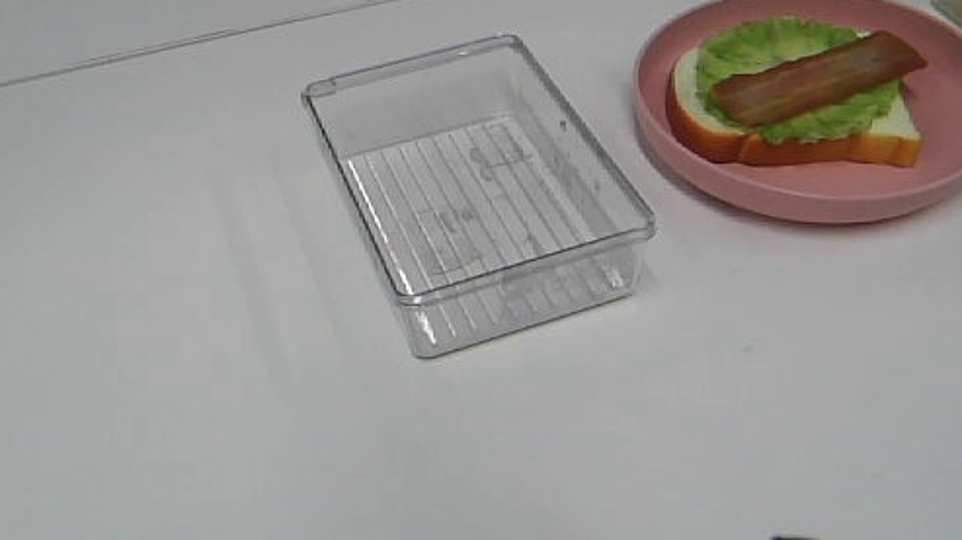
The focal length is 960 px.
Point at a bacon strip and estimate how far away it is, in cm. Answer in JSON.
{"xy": [789, 88], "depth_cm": 55.6}
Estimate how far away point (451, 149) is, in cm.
58.7
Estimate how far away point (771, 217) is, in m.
0.533
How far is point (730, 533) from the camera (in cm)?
40.4
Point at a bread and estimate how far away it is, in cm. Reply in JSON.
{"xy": [892, 137], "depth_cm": 53.9}
